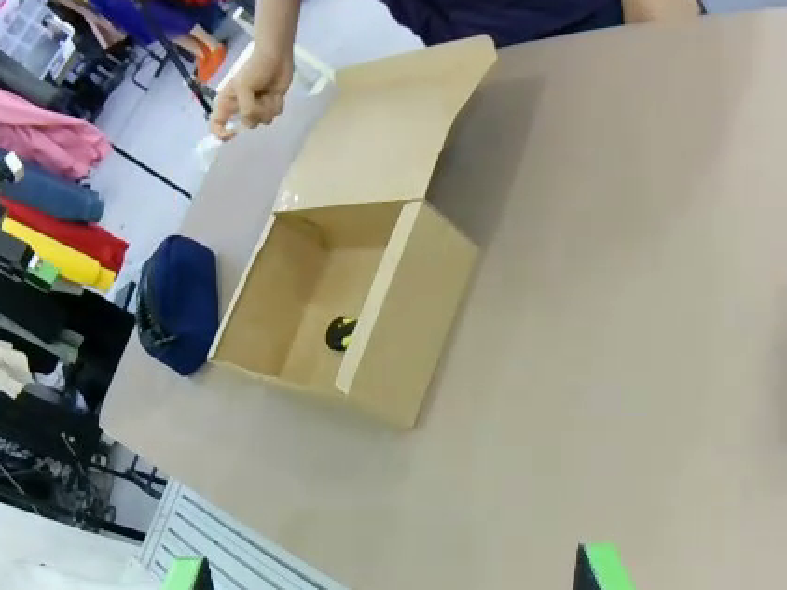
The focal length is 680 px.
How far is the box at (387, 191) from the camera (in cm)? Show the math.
Physical span ≈ 39.3 cm
Endpoints: (310, 394), (444, 45)
Span in pixels = √((444 − 310)² + (394 − 45)²) = 374 px
Distance = focal length × physical span / span in pixels = 680 × 39.3 / 374 = 71.5 cm
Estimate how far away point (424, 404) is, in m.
0.592
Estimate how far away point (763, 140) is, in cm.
44.7
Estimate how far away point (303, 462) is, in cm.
67.6
